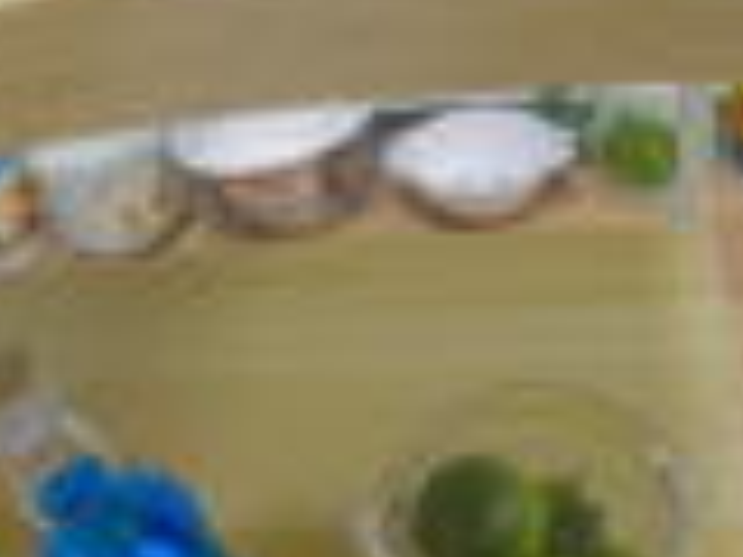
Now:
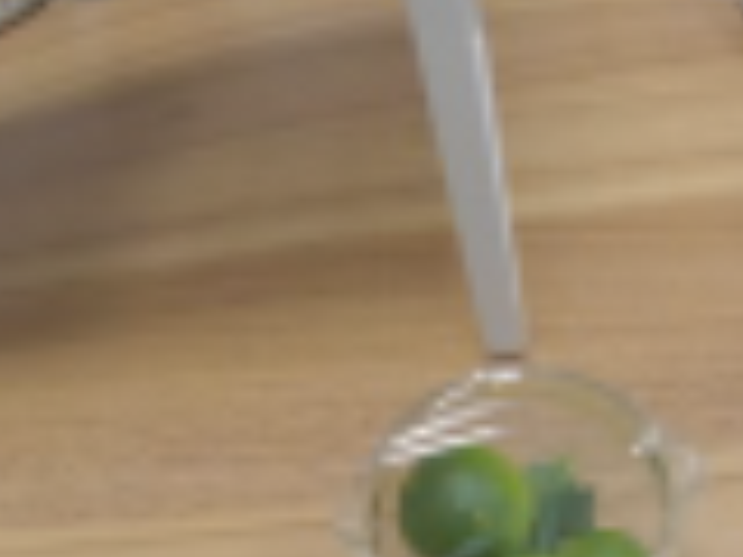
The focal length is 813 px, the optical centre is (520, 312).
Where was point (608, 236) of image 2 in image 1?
out of view
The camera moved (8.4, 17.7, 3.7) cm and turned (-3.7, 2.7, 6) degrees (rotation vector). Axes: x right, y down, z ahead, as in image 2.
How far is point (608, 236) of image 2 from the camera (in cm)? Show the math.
Same point in image 1: out of view, so can't triangulate
Estimated depth ≈ 26.9 cm
